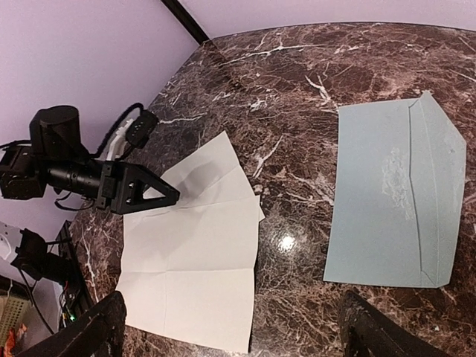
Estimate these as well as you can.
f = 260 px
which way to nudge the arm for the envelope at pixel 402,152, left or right Right.
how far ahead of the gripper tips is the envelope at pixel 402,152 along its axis 158 millimeters.
